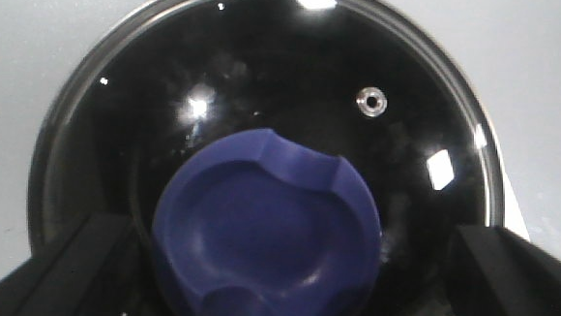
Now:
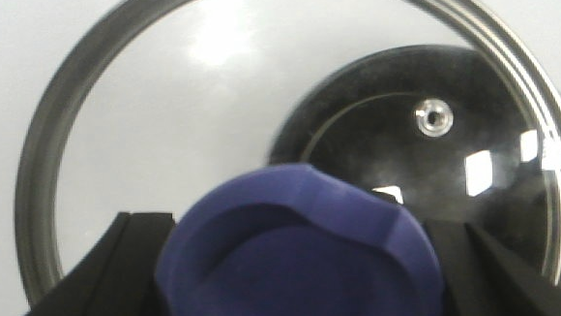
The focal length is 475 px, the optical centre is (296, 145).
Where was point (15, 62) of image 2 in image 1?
out of view
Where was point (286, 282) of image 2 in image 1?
moved
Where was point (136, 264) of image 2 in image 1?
on the gripper
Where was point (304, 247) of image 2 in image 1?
moved
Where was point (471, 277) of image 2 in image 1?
on the gripper
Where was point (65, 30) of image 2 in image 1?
out of view
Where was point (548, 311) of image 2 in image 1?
on the gripper
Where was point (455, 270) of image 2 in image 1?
on the gripper
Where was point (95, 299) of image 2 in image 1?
on the gripper
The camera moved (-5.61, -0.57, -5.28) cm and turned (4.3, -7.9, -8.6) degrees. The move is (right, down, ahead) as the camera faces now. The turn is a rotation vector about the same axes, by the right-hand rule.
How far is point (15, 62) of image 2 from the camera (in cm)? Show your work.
In image 1: out of view, so can't triangulate
Estimated depth ≈ 33.0 cm
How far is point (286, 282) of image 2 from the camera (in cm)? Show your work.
In image 1: it moved, so can't triangulate
Estimated depth ≈ 8.8 cm
